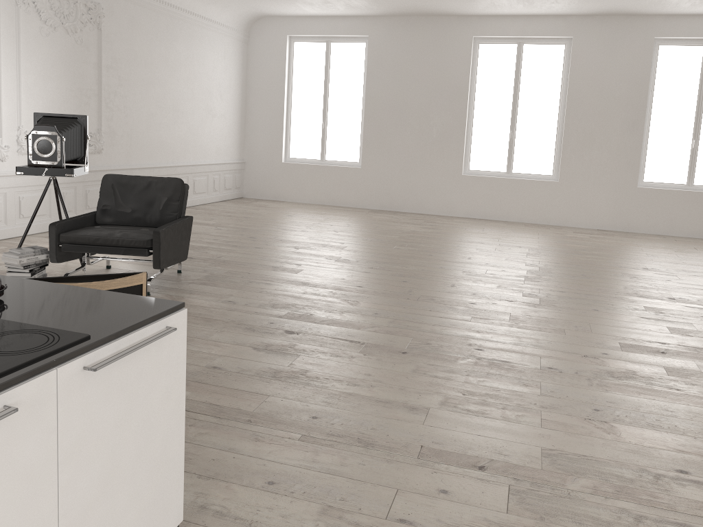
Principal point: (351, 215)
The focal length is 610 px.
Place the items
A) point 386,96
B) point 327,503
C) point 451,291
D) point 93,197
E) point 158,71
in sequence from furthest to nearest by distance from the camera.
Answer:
point 386,96, point 158,71, point 93,197, point 451,291, point 327,503

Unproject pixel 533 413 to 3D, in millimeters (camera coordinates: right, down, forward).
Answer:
(1006, 1096, 3349)

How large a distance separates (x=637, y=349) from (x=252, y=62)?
10.2m

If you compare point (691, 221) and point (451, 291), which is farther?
point (691, 221)

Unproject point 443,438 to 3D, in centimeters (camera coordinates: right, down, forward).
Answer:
(46, 111, 302)

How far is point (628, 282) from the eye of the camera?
22.3 feet

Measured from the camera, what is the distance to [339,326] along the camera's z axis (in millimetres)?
4687

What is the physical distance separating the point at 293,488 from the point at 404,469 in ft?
1.68

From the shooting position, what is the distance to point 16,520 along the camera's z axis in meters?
1.39

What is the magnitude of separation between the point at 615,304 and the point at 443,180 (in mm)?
6334

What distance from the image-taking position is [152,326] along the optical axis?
184 cm

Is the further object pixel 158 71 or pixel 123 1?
pixel 158 71

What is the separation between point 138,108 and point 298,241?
3545mm

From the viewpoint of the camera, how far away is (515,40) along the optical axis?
11.4 m

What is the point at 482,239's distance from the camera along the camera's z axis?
9233 millimetres

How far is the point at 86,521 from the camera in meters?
1.63

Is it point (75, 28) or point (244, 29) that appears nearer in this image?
point (75, 28)

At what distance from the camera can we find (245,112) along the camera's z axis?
1299cm

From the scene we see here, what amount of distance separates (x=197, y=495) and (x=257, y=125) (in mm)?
11034

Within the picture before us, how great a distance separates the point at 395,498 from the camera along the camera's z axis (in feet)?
8.16

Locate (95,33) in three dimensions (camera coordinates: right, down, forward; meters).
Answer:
(-3.57, -2.53, 8.48)

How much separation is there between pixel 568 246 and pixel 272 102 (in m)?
6.76

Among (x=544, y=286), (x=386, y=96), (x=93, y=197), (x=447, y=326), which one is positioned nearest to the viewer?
(x=447, y=326)
